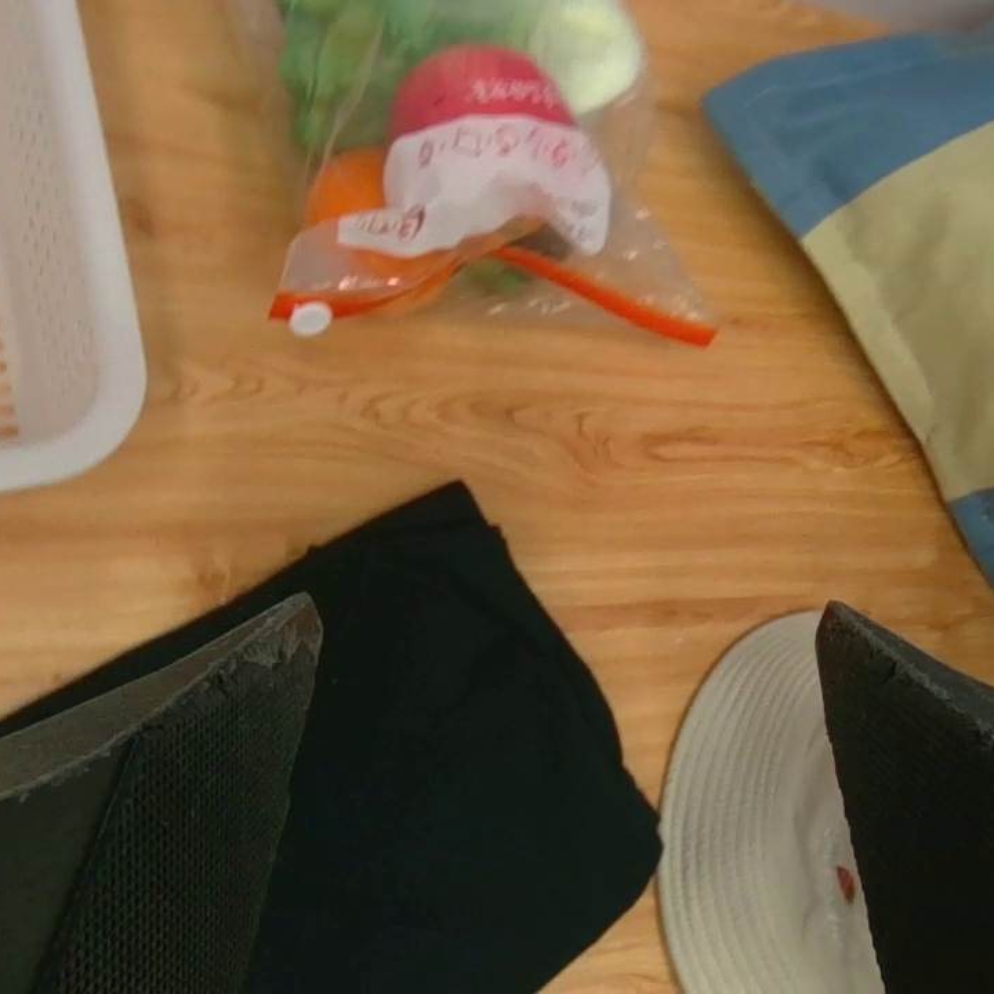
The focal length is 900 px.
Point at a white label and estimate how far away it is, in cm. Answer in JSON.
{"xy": [482, 170], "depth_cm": 33.3}
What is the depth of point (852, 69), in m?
0.540
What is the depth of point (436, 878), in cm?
39.3
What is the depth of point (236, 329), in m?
0.426
